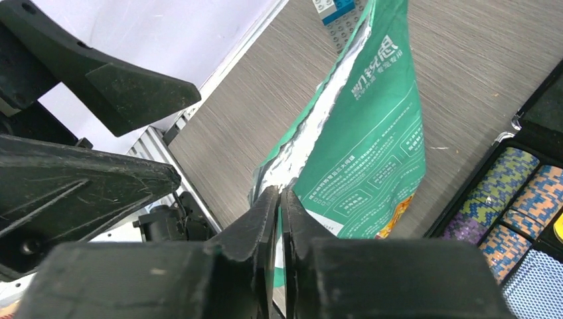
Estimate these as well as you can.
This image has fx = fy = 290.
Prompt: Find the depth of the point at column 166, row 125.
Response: About 71.3 centimetres from the camera.

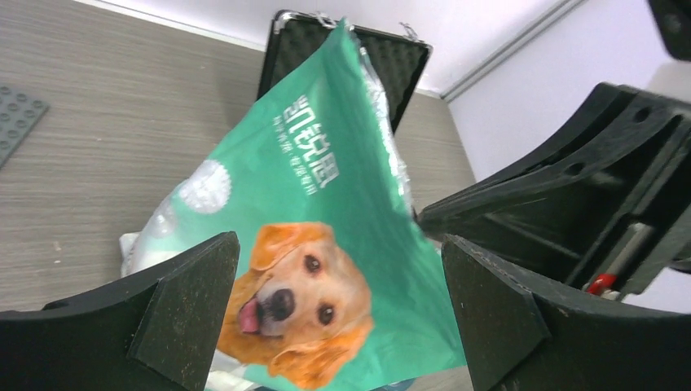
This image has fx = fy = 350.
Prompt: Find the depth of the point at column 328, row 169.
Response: About 23.5 centimetres from the camera.

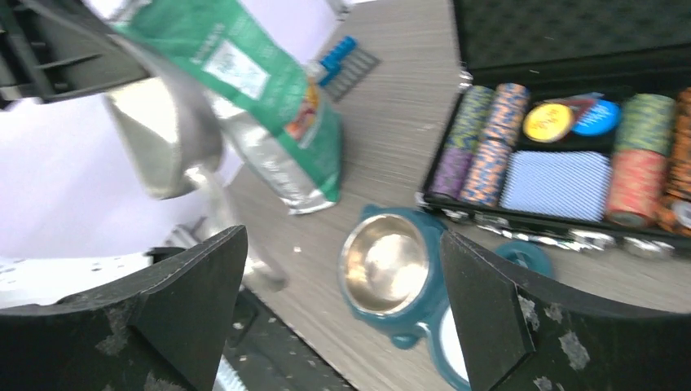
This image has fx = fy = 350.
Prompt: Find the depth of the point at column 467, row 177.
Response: About 43.6 centimetres from the camera.

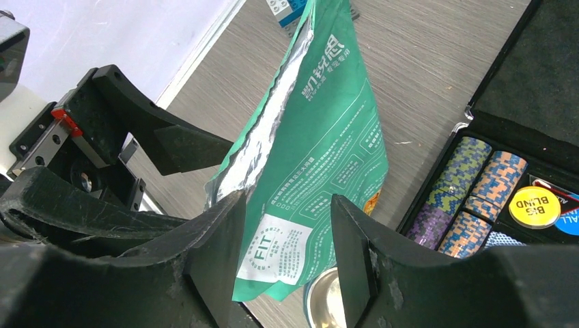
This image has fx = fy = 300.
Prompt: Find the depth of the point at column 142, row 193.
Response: About 24.4 centimetres from the camera.

